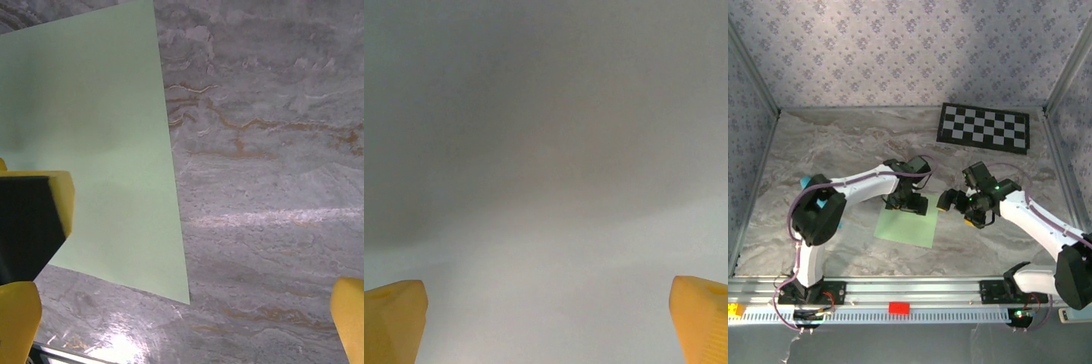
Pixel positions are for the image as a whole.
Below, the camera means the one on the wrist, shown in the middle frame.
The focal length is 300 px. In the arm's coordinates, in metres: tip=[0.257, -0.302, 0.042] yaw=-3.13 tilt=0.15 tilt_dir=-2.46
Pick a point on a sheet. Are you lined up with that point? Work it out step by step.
Sheet: at (538, 151)
Where the gripper would land: (538, 250)
Gap right in the image ≈ 0.000 m
Gap up in the image ≈ 0.040 m
Image right, in the arm's axes = (cos(yaw), sin(yaw)) = (cos(-3.13), sin(-3.13)) = (-1.000, -0.012)
Image up, in the arm's axes = (-sin(yaw), cos(yaw)) = (0.012, -1.000)
Move = gap right × image right + gap up × image up = 0.000 × (-1.000, -0.012) + 0.040 × (0.012, -1.000) = (0.000, -0.040) m
Goal = tip + move = (0.257, -0.302) + (0.000, -0.040) = (0.257, -0.342) m
Distance to move = √(0.000² + (-0.040)²) = 0.040 m
Lined up (within 0.02 m)? 0.040 ≥ 0.02, so no
